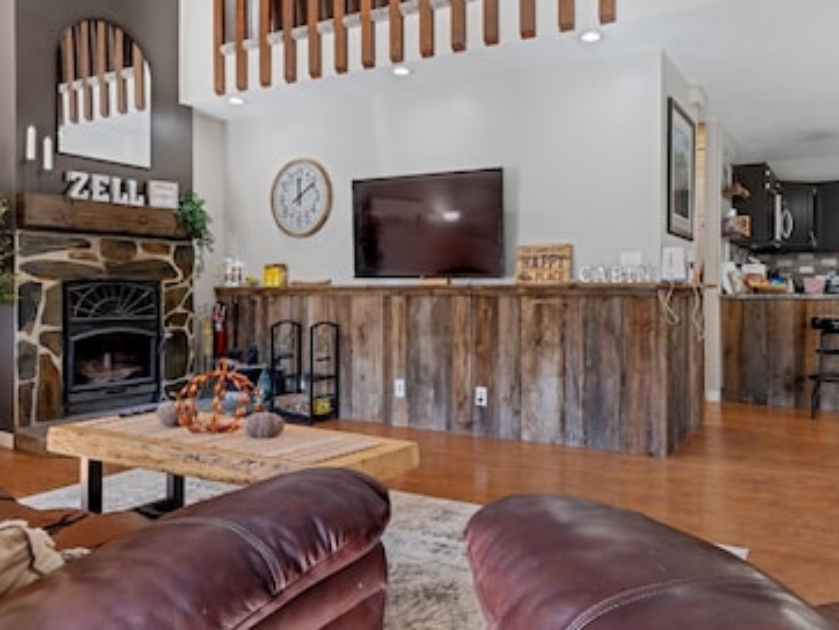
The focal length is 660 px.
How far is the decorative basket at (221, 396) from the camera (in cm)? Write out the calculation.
Edges: (174, 400), (258, 401)
Physical size ~ 32.7 cm
Size in pixels = sqrt((258 - 174)**2 + (401 - 400)**2) = 84 px
Depth = focal length * physical size / size in pixels = 660 * 32.7 / 84 = 256.9 cm
